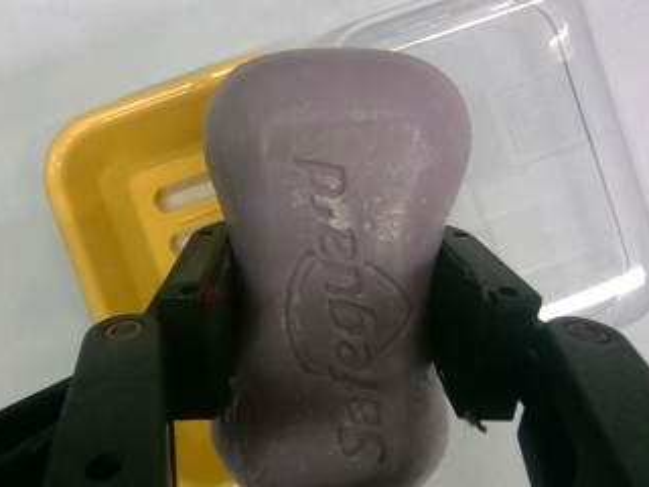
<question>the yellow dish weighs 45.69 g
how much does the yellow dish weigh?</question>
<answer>the yellow dish weighs 45.69 g.</answer>
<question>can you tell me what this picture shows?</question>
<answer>a black gripper is holding a purple safeguard soap bar above a yellow soap dish and a clear plastic lid on a white surface.</answer>
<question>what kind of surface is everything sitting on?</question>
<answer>it's a plain, pale white surface.</answer>
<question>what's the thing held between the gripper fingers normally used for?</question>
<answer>washing hands and body</answer>
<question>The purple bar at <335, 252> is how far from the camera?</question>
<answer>7.6 cm.</answer>
